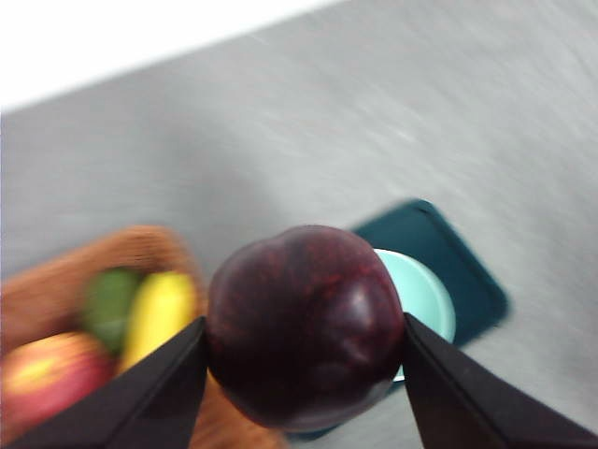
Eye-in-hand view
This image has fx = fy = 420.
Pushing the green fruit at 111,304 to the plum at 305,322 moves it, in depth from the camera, closer
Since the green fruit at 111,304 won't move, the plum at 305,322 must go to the left in the image to meet it.
